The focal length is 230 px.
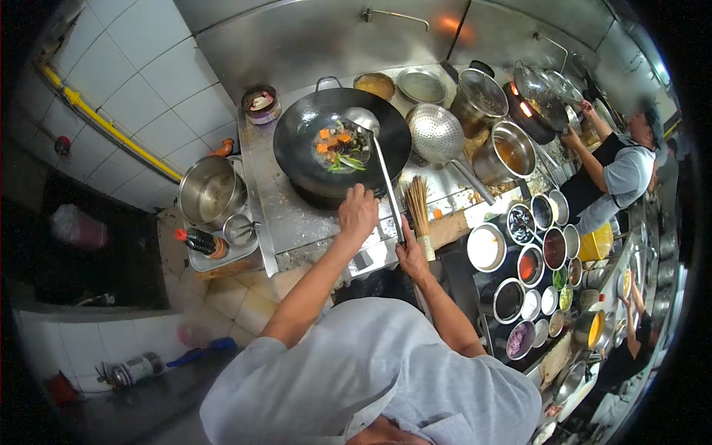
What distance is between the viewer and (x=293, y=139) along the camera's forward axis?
665 millimetres

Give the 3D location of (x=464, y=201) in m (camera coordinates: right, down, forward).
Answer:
(0.470, -0.038, 0.817)

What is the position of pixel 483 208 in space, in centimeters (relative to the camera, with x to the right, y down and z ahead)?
(53.1, -1.3, 76.6)

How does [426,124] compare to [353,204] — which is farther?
[426,124]

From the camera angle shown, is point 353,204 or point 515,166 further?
point 515,166

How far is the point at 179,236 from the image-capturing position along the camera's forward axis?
552 millimetres

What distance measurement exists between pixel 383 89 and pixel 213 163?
31.24 inches

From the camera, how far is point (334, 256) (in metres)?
0.470

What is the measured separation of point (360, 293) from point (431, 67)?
4.428ft

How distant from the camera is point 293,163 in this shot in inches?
26.33

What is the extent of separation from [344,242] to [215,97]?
1.029 m

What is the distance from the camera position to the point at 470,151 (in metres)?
0.849

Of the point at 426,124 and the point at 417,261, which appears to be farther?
the point at 426,124

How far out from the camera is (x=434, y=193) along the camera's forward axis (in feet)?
2.666

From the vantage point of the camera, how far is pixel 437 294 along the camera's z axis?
1.584ft

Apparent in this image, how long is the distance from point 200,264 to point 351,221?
0.672m

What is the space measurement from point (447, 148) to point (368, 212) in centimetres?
52.2

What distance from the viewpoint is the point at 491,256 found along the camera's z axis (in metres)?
0.694

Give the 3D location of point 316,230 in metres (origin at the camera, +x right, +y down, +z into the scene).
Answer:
(-0.103, 0.065, 0.794)

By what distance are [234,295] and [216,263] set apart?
2.211 ft

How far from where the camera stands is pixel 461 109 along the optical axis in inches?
29.43
